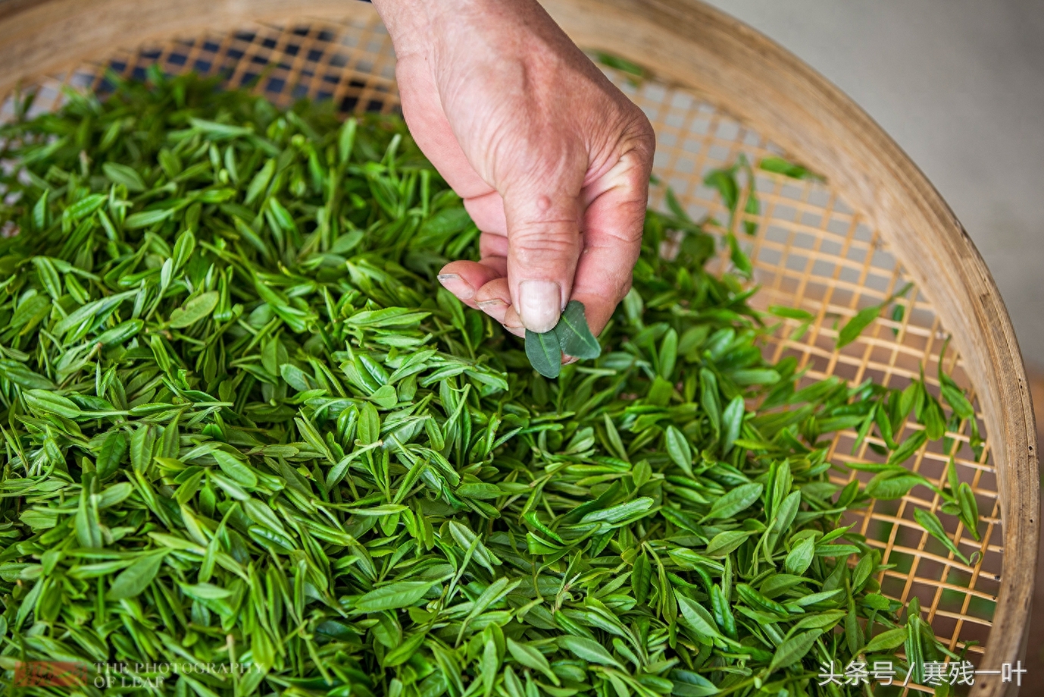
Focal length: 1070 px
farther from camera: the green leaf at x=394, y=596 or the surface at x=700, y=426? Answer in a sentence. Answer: Comparing how far the green leaf at x=394, y=596 and the surface at x=700, y=426 are from the camera, the farther is the surface at x=700, y=426.
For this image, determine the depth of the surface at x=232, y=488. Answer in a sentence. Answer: From the viewpoint of this photo, the surface at x=232, y=488 is 383mm away.
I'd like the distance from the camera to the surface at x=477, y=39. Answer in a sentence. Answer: By my estimate, the surface at x=477, y=39 is 407mm from the camera.
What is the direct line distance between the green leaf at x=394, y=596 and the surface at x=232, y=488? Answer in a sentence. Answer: The green leaf at x=394, y=596 and the surface at x=232, y=488 are 70mm apart.
